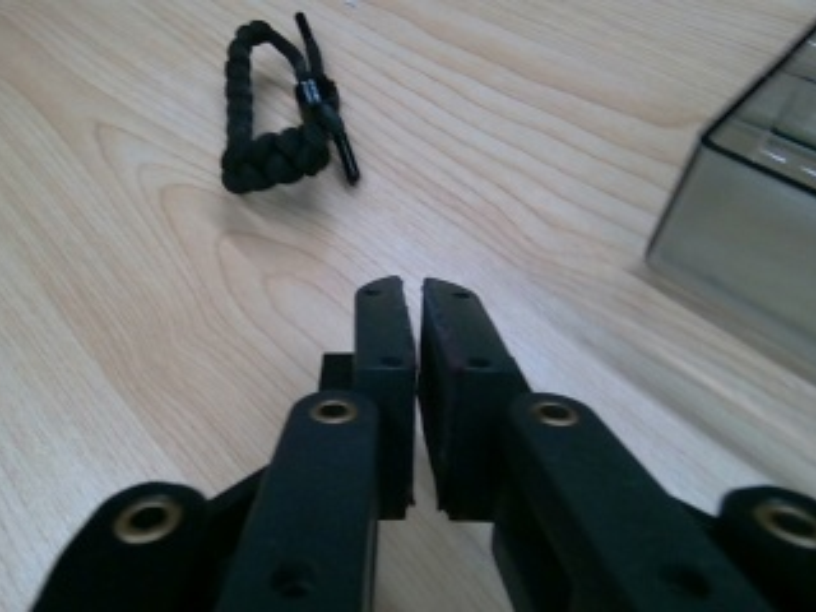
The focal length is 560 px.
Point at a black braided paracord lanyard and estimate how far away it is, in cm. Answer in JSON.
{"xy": [266, 159], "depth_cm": 14.7}
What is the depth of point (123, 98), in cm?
19.9
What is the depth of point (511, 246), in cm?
14.6
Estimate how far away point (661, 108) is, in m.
0.17
